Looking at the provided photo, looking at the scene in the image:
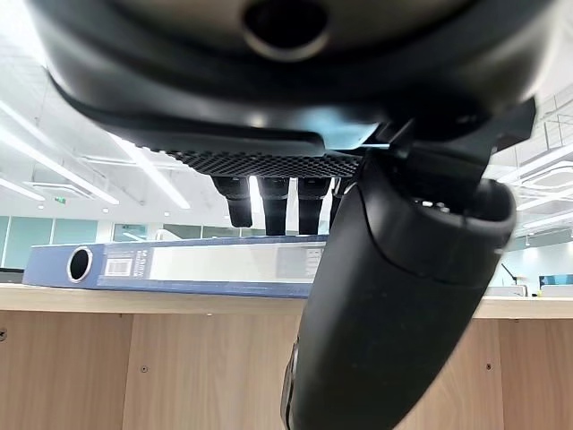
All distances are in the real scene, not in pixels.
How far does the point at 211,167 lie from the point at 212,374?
0.431m

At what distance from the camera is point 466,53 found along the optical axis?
0.042 meters

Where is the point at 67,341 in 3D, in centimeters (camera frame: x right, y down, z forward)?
(-26.8, 13.4, 31.2)

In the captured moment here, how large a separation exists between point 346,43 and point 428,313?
53 mm

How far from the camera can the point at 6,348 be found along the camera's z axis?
0.244m

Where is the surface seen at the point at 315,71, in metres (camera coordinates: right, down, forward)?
(0.003, -0.026, 0.046)

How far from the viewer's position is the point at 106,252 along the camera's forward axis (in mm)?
193

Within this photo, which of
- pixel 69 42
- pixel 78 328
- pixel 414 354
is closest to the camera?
pixel 69 42

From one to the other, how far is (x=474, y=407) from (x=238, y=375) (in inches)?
15.11

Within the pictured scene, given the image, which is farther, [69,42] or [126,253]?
[126,253]

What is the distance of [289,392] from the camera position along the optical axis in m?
0.085

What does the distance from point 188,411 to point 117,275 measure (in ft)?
1.111

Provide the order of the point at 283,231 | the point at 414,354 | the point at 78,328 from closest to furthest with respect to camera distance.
the point at 414,354 → the point at 283,231 → the point at 78,328

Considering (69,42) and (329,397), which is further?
(329,397)

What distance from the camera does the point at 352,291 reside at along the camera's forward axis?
6.0 cm

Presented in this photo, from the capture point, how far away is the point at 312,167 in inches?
3.80

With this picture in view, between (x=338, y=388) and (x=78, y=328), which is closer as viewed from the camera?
(x=338, y=388)

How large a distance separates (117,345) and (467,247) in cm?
48.7

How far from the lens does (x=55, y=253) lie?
0.664ft

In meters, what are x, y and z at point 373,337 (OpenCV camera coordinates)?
(0.017, 0.025, 0.062)

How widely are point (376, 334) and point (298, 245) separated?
10.7cm

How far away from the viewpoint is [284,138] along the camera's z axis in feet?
0.198

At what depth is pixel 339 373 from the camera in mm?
68
